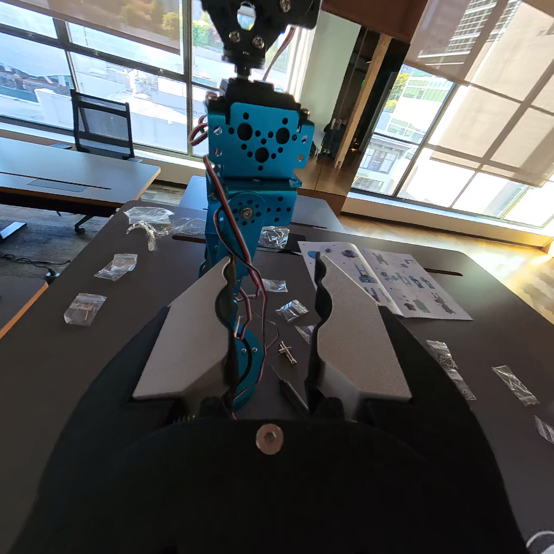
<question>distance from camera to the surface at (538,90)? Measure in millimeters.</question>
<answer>The surface at (538,90) sits about 3210 millimeters away.</answer>
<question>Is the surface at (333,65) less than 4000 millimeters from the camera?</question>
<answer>yep</answer>
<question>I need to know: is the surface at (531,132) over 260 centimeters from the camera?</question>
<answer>yep</answer>
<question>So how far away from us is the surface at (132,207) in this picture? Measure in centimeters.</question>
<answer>Roughly 63.5 centimeters from the viewpoint.</answer>
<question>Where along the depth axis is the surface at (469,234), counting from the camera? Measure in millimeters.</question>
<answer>The depth is 4413 millimeters.</answer>
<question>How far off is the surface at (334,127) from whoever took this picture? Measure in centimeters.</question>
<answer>Looks like 266.9 centimeters.</answer>
